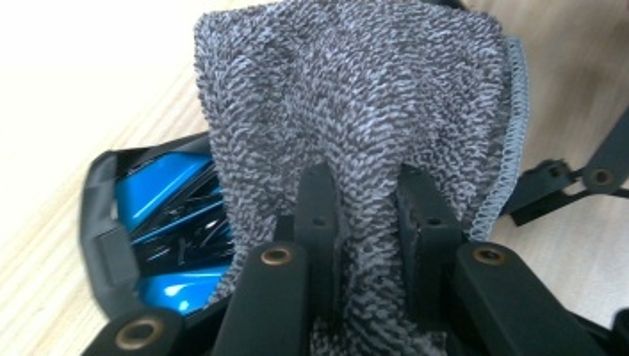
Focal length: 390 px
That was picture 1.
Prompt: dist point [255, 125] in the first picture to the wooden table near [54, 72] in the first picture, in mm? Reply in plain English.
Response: About 137mm.

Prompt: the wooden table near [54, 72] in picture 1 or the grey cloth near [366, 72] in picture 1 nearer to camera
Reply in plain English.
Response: The nearer one is the grey cloth.

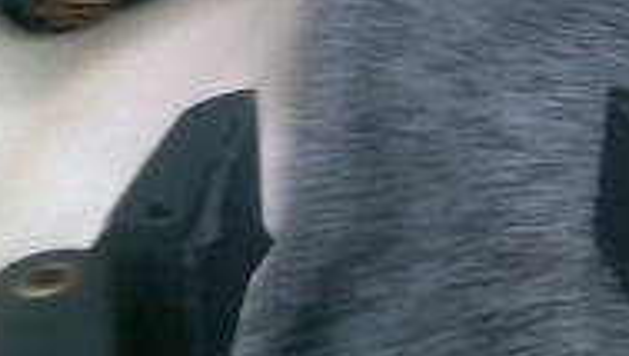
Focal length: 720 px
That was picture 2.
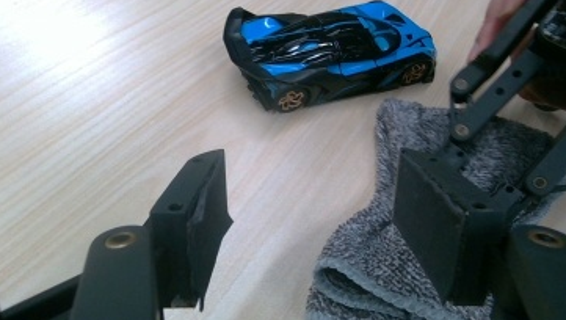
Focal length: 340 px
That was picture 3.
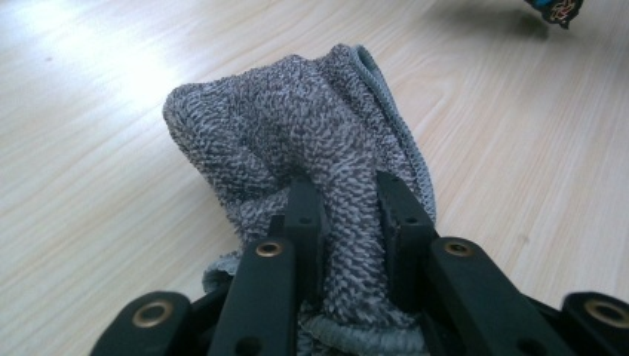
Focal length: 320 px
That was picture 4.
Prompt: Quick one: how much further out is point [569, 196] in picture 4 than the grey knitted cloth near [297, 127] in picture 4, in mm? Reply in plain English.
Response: Depth difference is 81mm.

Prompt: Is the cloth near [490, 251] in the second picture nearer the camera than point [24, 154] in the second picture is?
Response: Yes.

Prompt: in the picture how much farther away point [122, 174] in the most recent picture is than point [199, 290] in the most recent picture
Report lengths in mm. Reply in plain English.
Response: Something like 36mm.

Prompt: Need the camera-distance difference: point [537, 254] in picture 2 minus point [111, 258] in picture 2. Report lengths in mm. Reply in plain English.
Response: by 70mm

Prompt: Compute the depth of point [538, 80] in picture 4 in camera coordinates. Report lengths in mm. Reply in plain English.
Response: 243mm from the camera.

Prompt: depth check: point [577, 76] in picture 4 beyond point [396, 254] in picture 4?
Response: Yes.

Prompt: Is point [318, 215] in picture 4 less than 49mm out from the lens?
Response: No.

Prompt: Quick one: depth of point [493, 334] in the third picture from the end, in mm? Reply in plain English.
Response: Its depth is about 130mm.

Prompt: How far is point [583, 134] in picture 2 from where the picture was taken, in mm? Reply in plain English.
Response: Estimated at 163mm.

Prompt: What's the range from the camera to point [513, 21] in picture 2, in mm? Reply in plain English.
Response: Approximately 173mm.

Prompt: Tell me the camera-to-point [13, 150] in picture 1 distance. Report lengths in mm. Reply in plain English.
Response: Point [13, 150] in picture 1 sits about 170mm away.

